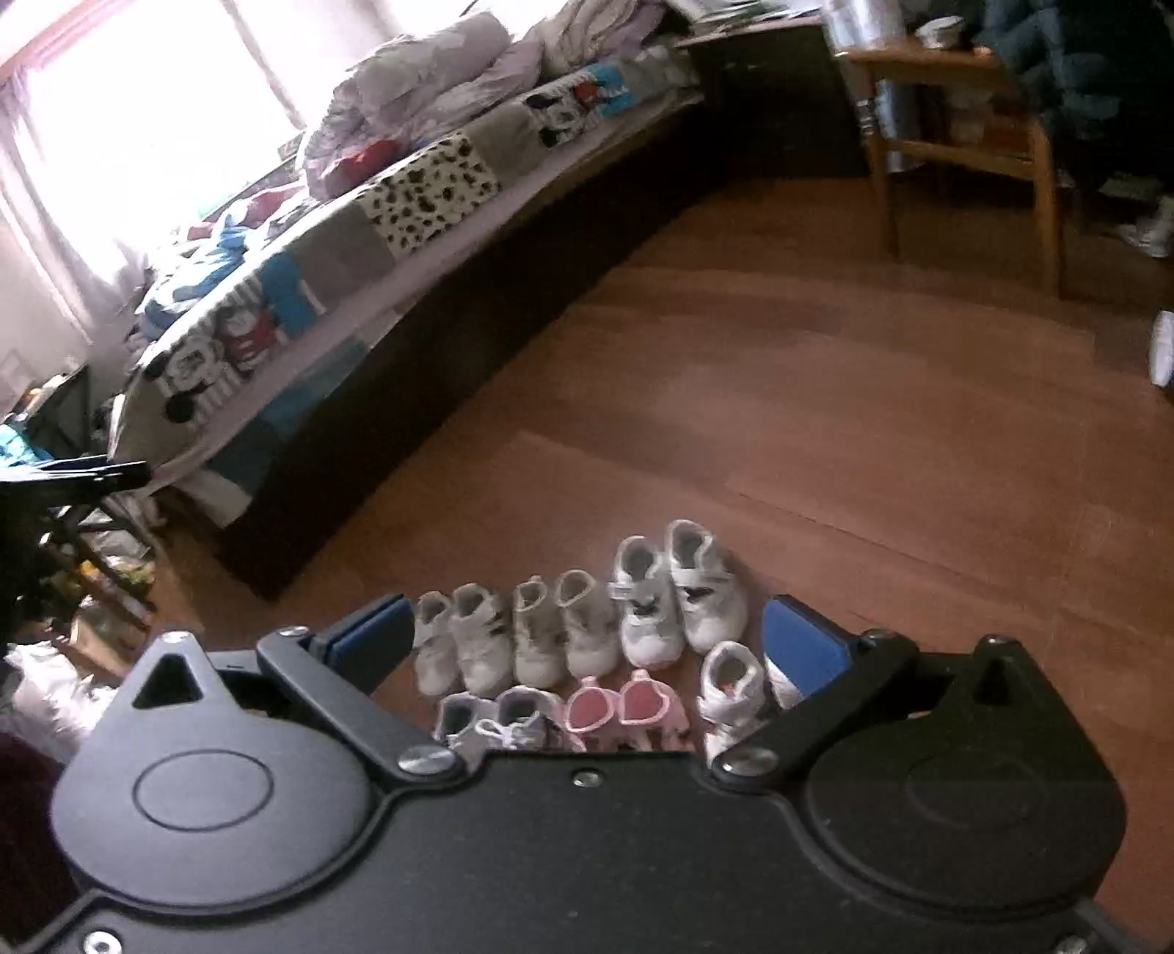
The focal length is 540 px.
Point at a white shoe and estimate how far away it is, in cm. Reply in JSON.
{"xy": [711, 601], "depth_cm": 57.3}
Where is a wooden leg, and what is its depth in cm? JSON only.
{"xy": [878, 153], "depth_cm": 82.1}
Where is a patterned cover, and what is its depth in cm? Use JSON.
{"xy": [230, 343], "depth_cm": 82.2}
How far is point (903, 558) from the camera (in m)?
0.546
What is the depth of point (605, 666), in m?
0.608
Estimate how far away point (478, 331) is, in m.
1.153
